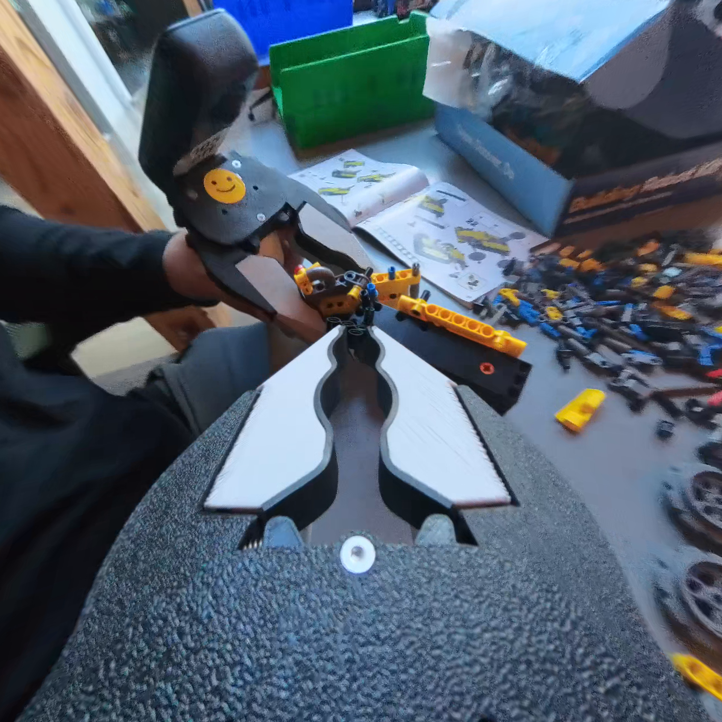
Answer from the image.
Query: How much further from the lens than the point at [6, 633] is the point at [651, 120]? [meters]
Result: 0.087 m.
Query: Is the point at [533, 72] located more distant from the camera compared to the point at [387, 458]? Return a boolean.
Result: True
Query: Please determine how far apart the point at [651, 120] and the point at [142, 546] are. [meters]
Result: My estimate is 0.396 m.
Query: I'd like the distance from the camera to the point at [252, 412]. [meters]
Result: The camera is 0.087 m from the point at [252, 412].
